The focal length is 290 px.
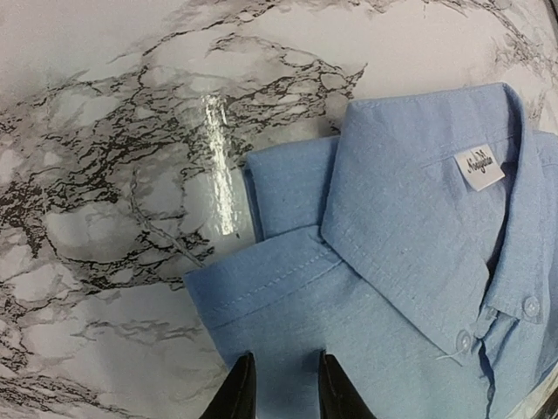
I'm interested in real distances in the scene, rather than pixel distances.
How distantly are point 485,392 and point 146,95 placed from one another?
0.760 ft

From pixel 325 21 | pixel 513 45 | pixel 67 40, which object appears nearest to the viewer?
pixel 67 40

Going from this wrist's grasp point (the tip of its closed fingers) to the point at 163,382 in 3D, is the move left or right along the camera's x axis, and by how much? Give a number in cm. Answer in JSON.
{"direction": "left", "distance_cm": 5.3}

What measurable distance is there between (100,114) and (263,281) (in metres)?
0.087

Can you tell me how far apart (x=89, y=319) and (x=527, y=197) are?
22.2 centimetres

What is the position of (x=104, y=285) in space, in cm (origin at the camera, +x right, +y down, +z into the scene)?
(-7.0, 2.7, 9.7)

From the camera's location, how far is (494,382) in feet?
0.414

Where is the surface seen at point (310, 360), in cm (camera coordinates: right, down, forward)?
(0.9, 5.2, 9.6)

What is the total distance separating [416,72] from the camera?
0.136m

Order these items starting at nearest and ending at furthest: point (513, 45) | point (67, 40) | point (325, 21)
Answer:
point (67, 40) < point (325, 21) < point (513, 45)

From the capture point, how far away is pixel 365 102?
103mm

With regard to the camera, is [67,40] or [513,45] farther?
[513,45]

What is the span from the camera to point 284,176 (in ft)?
0.330

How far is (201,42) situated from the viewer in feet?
0.336

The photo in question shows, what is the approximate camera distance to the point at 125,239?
0.099m

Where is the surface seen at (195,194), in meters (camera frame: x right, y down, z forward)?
(-0.033, -0.008, 0.107)

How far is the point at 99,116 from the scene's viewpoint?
93 mm

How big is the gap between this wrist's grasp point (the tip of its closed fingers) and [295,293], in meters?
0.027

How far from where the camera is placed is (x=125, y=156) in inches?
3.84

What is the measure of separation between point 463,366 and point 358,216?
3.93 inches

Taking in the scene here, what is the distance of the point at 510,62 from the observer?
16.9 centimetres

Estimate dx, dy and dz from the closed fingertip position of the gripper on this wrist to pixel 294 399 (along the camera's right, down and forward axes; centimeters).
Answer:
(0.3, 1.6, 0.3)

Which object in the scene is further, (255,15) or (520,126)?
(520,126)

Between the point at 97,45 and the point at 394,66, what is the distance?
0.457 feet

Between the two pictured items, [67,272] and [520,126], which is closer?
[67,272]

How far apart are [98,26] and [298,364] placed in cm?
15.5

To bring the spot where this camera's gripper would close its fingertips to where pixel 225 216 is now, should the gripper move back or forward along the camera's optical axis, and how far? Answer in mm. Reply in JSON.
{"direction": "forward", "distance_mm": 18}
